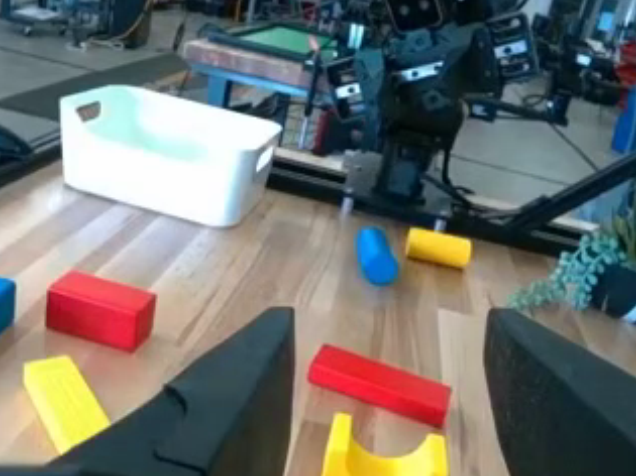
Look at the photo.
**Question:** Tell me the distance from the viewpoint to the surface at column 511, row 345. (in centimeters)
**Answer:** 9.3

**Question:** Let me check the distance from the surface at column 204, row 289 to the surface at column 122, row 27. (in centimeters)
**Answer:** 439.0

**Question:** Where along the depth axis is the surface at column 97, row 430, counting from the camera? (in centimeters)
**Answer:** 33.0

**Question:** Along the viewing direction, how far away is the surface at column 87, row 259? (in centimeters)
**Answer:** 51.8

**Question:** Depth reading at the surface at column 542, row 339? (in centimeters)
**Answer:** 9.2

**Question:** The surface at column 97, row 430 from the surface at column 87, row 259, distance? (in centimeters)
**Answer:** 21.6

**Question:** If I'm looking through this camera, how far away is the surface at column 204, row 289? (in centimeters)
**Answer:** 51.2

**Question:** camera to the surface at column 281, row 360 distance pls
(in centimeters)
**Answer:** 8.7

